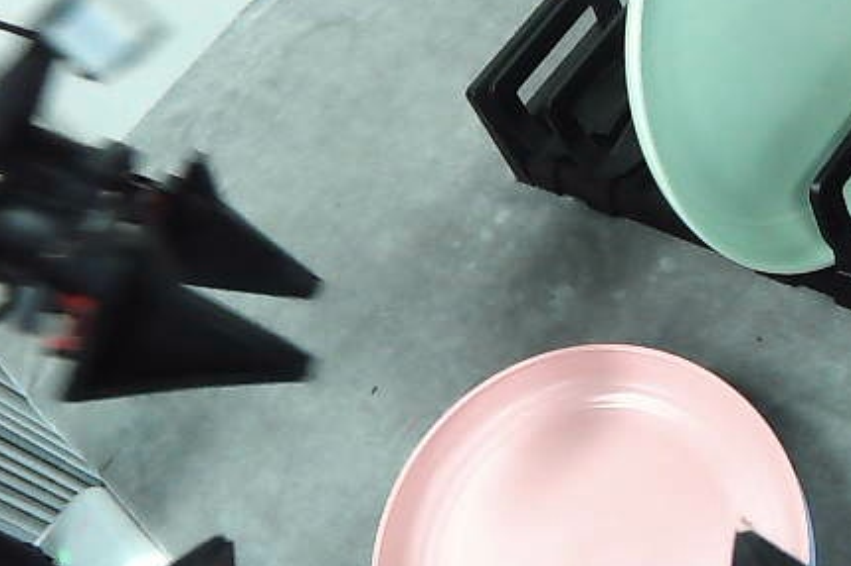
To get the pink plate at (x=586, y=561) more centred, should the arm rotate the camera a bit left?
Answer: no
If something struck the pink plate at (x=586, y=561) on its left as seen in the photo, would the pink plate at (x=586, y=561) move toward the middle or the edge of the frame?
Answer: the edge
